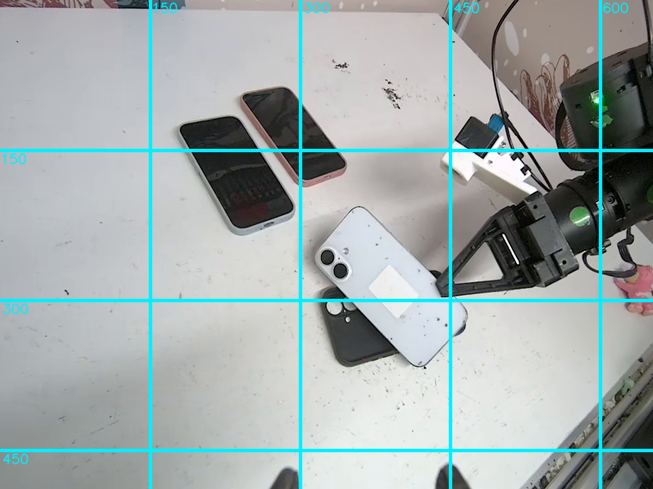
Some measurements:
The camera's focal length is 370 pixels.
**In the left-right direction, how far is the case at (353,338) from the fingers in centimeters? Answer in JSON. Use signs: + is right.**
{"right_cm": -0.9}

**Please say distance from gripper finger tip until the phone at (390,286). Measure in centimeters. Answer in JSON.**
{"estimate_cm": 27.0}

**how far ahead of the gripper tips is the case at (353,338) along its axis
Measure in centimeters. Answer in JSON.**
{"estimate_cm": 23.1}

